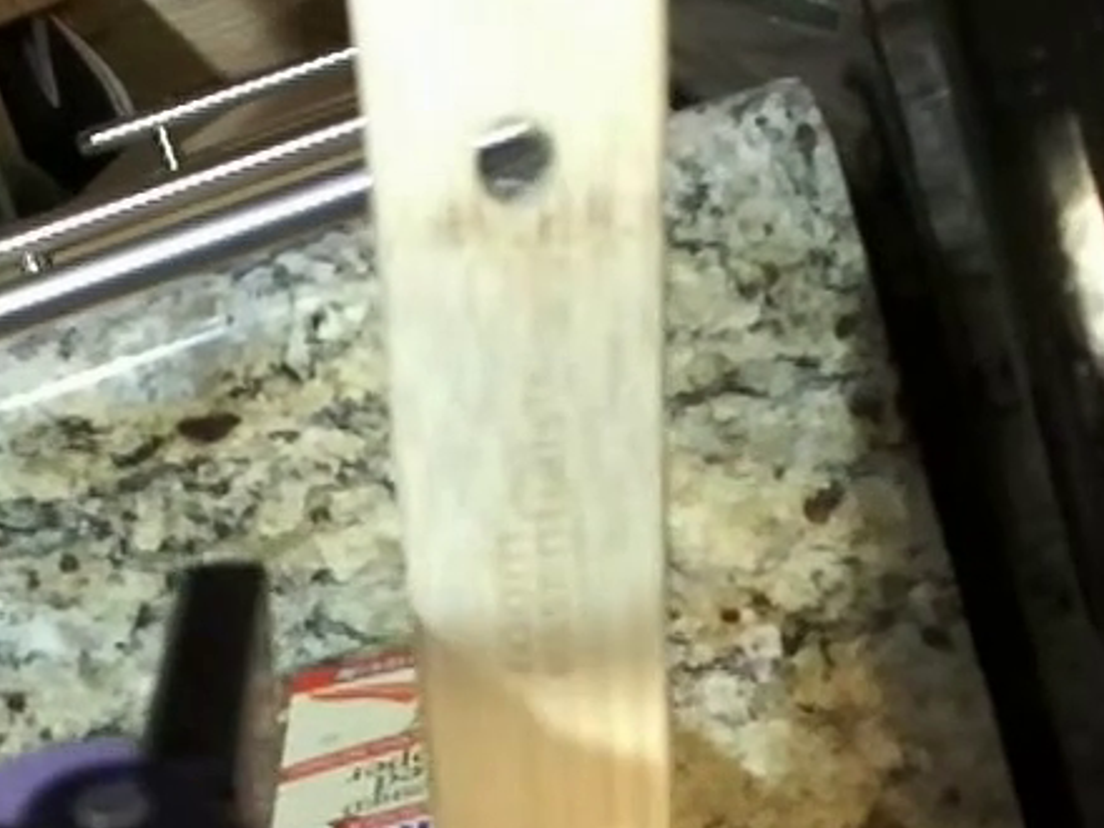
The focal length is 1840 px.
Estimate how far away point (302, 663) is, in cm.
34.0
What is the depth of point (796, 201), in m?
0.316
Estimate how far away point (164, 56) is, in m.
1.124
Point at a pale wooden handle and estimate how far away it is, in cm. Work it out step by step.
Position in the image: (508, 3)
Endpoints: (398, 478), (662, 473)
Size in pixels = sqrt((662 - 398)^2 + (478 - 473)^2) = 264 px
Actual size ≈ 2.3 cm
Depth = focal length * actual size / size in pixels = 1840 * 2.3 / 264 = 16.0 cm
